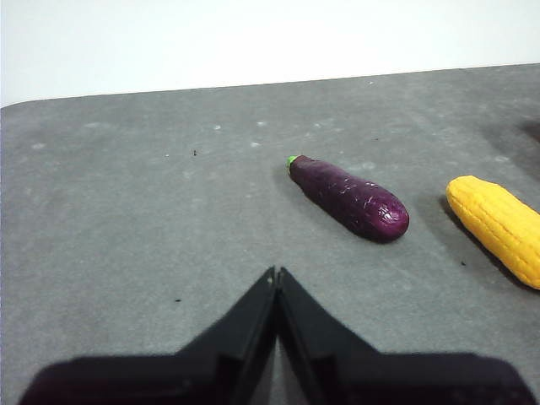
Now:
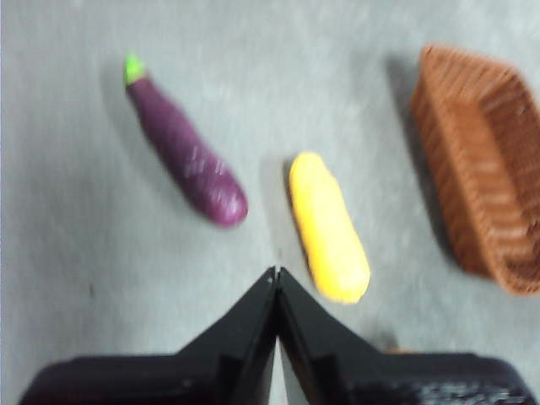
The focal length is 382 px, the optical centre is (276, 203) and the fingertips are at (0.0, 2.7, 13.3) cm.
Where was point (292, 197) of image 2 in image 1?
[458, 216]
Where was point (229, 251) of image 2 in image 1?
[403, 263]
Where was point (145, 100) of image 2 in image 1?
[302, 165]
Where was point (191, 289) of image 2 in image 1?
[370, 293]
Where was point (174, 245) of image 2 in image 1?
[346, 262]
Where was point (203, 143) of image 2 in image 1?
[353, 176]
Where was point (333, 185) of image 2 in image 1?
[496, 187]
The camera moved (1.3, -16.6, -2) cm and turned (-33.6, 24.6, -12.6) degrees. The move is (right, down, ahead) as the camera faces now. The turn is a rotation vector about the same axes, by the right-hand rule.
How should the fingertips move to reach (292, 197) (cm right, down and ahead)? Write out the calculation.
Match in image 1: (458, 216)
Lens distortion: small
With the camera's turn undone = (458, 216) rotated by (33.6, -24.6, 12.6) degrees = (309, 4)
Shift in y = 4 - 197 = -193 px
Pixels from centre = 4 - 203 = -199 px
Depth = (focal length * move down - pixels from centre * move ahead) / shift = (382 * (-16.6) - (-199) * (-2)) / (-193) = (-6341.2 - 398) / (-193) = -6739.2 / (-193) = 34.9 cm
Right of the camera = (x - centre x) * depth / focal length = (292 - 276) * 34.9 / 382 = 1.5 cm
Down from the camera = (y - centre y) * depth / focal length = (197 - 203) * 34.9 / 382 = -0.5 cm
Offset = (right, down, depth) - fingertips = (1.5, -0.5, 34.9) - (0.0, 2.7, 13.3) = (1.5, -3.2, 21.6) cm
Between the fingers? no
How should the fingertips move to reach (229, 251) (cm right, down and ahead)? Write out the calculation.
Match in image 1: (403, 263)
Lens distortion: small
With the camera's turn undone = (403, 263) rotated by (33.6, -24.6, 12.6) degrees = (244, 37)
Shift in y = 37 - 251 = -214 px
Pixels from centre = 37 - 203 = -166 px
Depth = (focal length * move down - pixels from centre * move ahead) / shift = (382 * (-16.6) - (-166) * (-2)) / (-214) = (-6341.2 - 332) / (-214) = -6673.2 / (-214) = 31.2 cm
Right of the camera = (x - centre x) * depth / focal length = (229 - 276) * 31.2 / 382 = -3.8 cm
Down from the camera = (y - centre y) * depth / focal length = (251 - 203) * 31.2 / 382 = 3.9 cm
Offset = (right, down, depth) - fingertips = (-3.8, 3.9, 31.2) - (0.0, 2.7, 13.3) = (-3.8, 1.2, 17.9) cm
Between the fingers? no
